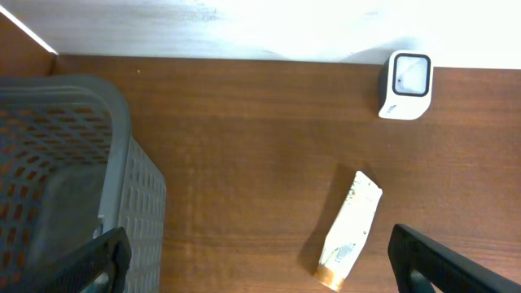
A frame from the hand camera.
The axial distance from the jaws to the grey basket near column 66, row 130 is 27.8cm.
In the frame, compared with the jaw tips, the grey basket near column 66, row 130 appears higher.
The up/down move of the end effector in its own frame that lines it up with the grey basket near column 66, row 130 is 7.1cm down.
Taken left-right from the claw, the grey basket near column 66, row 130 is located 28.1cm to the left.
